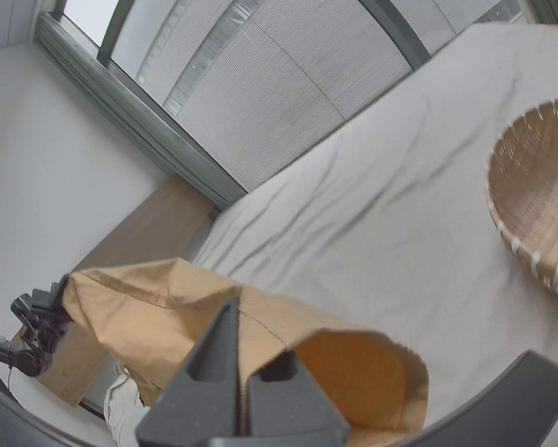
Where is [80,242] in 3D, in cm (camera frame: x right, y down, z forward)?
(-101.7, 14.3, 78.9)

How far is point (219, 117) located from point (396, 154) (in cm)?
114.4

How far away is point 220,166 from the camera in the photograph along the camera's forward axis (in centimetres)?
148.9

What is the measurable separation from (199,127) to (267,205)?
841mm

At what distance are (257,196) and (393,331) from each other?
1.056 meters

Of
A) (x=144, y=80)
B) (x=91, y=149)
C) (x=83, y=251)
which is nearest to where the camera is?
(x=83, y=251)

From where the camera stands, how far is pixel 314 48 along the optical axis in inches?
35.38

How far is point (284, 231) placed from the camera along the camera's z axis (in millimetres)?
710

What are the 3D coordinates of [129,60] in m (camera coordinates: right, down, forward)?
(-1.073, -1.193, 0.983)

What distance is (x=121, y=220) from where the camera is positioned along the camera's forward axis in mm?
1011

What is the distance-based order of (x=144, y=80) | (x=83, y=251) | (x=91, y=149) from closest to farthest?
(x=83, y=251)
(x=91, y=149)
(x=144, y=80)

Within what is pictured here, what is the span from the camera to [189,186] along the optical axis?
1.467 meters

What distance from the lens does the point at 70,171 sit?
0.831m

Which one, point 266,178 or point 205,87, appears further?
point 266,178

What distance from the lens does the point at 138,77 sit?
3.565 feet

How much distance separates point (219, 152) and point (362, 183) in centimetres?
115.1

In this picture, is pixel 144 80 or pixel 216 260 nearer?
pixel 216 260

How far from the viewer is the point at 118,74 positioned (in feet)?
3.333

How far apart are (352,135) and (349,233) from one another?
22.40 inches

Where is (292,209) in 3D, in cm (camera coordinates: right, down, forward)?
(5.2, -5.2, 78.8)

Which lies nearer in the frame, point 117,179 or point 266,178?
point 117,179

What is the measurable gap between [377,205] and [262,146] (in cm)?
103.4

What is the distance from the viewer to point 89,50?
33.05 inches
